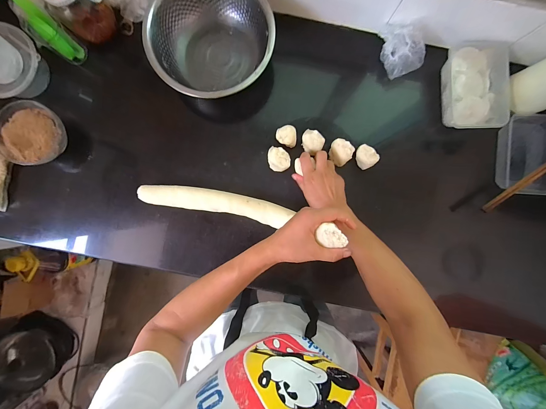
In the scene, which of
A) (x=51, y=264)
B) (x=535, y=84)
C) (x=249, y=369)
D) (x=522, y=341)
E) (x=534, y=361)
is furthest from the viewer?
(x=51, y=264)

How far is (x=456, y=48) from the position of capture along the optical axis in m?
0.458

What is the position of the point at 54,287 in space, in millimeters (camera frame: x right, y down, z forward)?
(-1020, 390, 1099)

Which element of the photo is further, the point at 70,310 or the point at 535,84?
the point at 70,310

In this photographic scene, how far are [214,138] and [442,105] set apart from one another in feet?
1.594

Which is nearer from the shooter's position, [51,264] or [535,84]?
[535,84]

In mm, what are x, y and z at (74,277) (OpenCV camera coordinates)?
(-942, 349, 1118)

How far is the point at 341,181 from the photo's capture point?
0.462 metres

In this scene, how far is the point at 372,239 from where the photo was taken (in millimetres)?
394

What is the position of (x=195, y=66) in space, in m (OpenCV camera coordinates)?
(-0.162, -0.288, 0.490)

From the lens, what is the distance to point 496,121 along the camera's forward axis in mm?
467

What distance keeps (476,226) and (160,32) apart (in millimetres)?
1526

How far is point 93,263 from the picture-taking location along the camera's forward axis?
1165 mm

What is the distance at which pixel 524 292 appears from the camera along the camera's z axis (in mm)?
1000

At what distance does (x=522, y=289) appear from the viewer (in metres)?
1.004

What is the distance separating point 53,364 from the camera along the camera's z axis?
1032 millimetres

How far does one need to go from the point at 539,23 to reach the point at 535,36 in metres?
0.028

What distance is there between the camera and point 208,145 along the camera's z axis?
0.500m

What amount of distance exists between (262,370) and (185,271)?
0.308 metres

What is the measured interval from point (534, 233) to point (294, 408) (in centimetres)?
126.0

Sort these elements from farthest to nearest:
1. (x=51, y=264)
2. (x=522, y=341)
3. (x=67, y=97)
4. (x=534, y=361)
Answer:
(x=51, y=264) > (x=522, y=341) > (x=534, y=361) > (x=67, y=97)

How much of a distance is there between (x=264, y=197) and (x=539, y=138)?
0.590m

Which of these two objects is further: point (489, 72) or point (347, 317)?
point (347, 317)
